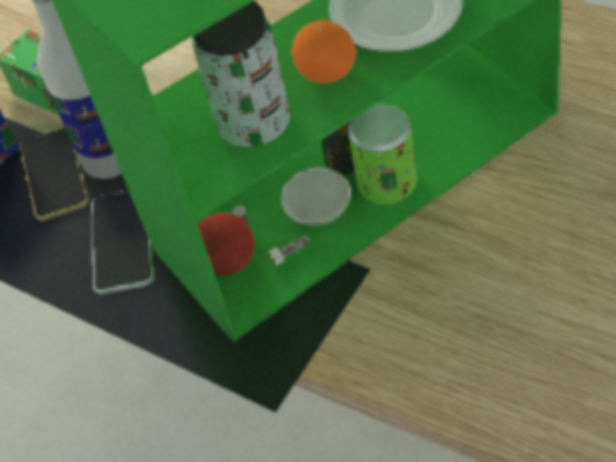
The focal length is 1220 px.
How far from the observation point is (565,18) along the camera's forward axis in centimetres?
166.2

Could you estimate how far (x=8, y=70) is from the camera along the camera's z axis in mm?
1664

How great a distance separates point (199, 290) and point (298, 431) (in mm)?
1032

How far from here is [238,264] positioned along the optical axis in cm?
144.1

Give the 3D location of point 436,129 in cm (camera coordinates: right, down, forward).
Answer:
(16.6, -13.0, 156.6)

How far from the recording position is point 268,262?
1478mm

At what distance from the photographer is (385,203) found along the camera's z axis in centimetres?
149.8

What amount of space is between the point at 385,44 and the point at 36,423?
1.44 meters

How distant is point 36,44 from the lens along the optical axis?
5.457 ft

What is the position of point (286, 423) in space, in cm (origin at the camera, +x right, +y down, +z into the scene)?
(-4.1, 37.3, 241.1)

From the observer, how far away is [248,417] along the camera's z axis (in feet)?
7.98

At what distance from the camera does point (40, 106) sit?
5.552 ft

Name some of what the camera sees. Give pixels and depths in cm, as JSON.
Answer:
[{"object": "bowl", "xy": [315, 197], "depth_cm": 152.3}, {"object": "plate", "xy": [397, 4], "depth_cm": 138.4}]
